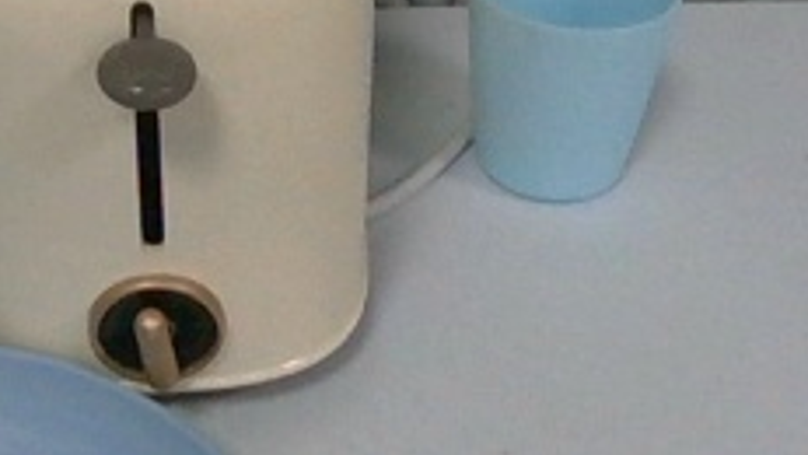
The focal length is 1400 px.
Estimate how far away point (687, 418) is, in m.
0.43
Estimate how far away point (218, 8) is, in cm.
36.2
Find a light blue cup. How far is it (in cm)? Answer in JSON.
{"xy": [582, 71], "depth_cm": 48.1}
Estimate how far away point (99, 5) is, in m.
0.36
